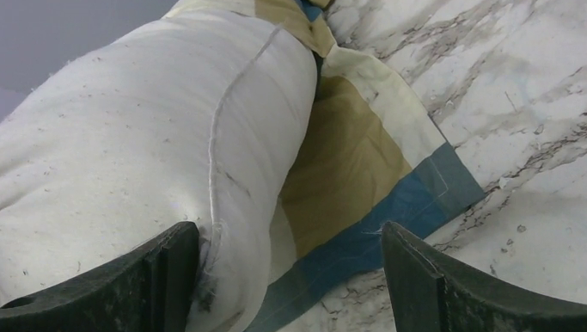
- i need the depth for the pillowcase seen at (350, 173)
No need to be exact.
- 40 centimeters
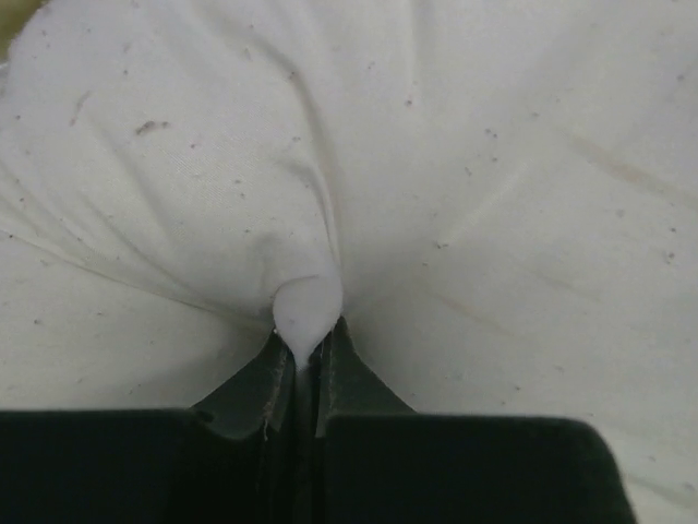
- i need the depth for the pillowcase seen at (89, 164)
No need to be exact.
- 11 centimeters
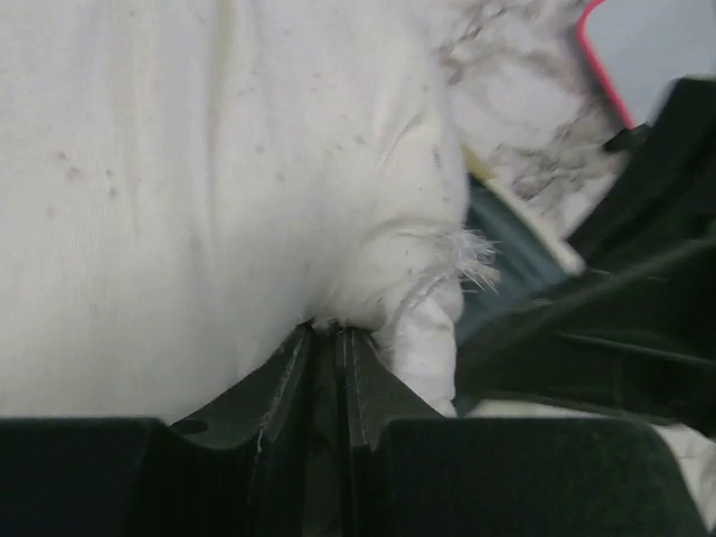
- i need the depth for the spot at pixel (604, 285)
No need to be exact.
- 14 centimeters
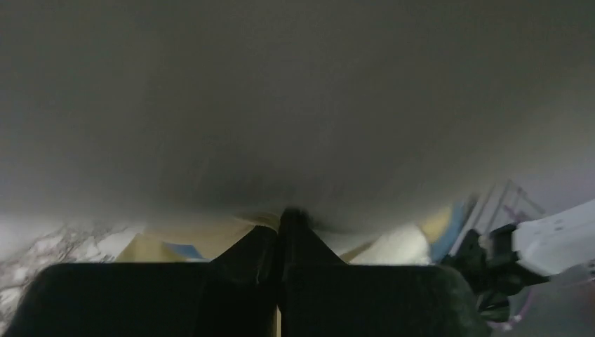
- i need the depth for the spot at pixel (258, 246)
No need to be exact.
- 9 centimeters
